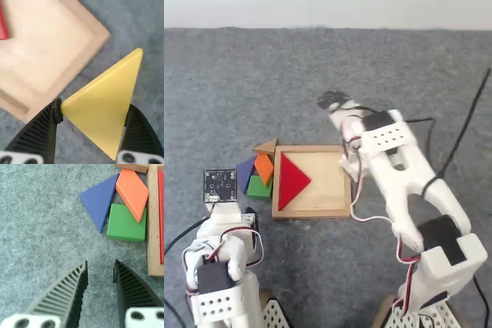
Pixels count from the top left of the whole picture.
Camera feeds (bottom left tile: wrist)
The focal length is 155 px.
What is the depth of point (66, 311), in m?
0.080
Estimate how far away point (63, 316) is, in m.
0.077
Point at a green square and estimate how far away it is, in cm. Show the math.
Location: (127, 225)
Edge pixels: (108, 220), (146, 225)
Span in the image = √((146 - 108)² + (225 - 220)²) = 38 px
True span ≈ 3.4 cm
Distance = focal length × true span / span in the image = 155 × 3.4 / 38 = 13.9 cm
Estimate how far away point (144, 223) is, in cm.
14.0
